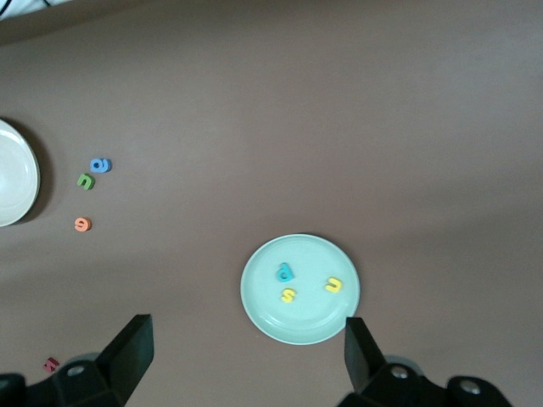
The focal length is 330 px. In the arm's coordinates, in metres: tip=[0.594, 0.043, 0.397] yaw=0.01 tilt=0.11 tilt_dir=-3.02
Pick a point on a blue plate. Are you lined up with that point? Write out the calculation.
Blue plate: at (300, 286)
Spot straight below the gripper: (291, 209)
Offset right in the picture ≈ 0.016 m
Offset up in the picture ≈ -0.135 m
Picture right, in the arm's axes = (cos(yaw), sin(yaw)) = (cos(0.01), sin(0.01)) = (1.000, 0.010)
Picture up, in the arm's axes = (-sin(yaw), cos(yaw)) = (-0.010, 1.000)
Move = offset right × picture right + offset up × picture up = 0.016 × (1.000, 0.010) + (-0.135) × (-0.010, 1.000) = (0.017, -0.135) m
Target = tip + move = (0.594, 0.043) + (0.017, -0.135) = (0.611, -0.092) m
Length of the move = √(0.017² + (-0.135)²) = 0.136 m
Lined up (within 0.02 m)? 0.136 ≥ 0.02, so no
